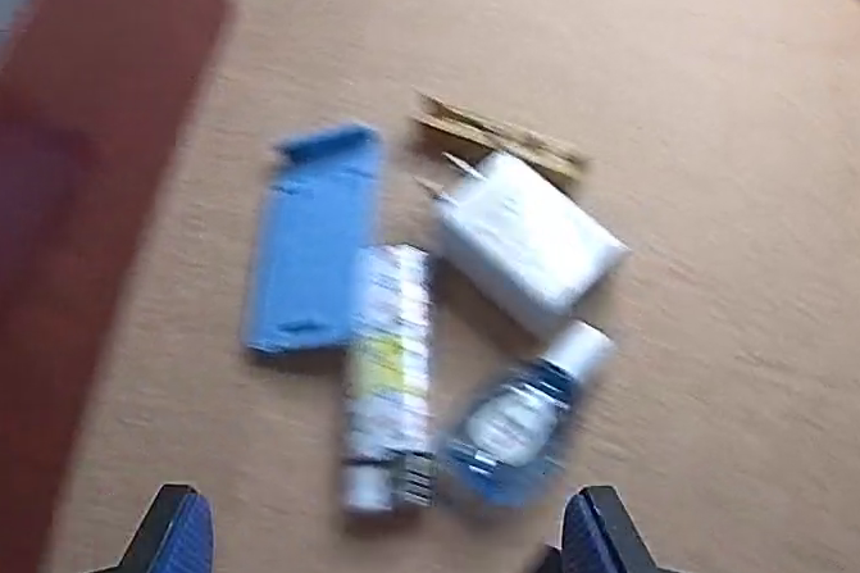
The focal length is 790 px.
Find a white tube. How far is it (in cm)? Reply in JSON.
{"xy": [388, 377], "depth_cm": 22.4}
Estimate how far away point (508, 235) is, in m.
0.226
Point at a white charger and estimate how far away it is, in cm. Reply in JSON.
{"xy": [529, 242], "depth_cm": 22.4}
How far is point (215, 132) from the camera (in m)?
0.287
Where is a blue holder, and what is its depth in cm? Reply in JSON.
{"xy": [314, 242], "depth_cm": 25.0}
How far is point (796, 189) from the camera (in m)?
0.247
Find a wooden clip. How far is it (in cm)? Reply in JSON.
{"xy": [497, 140], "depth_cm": 25.5}
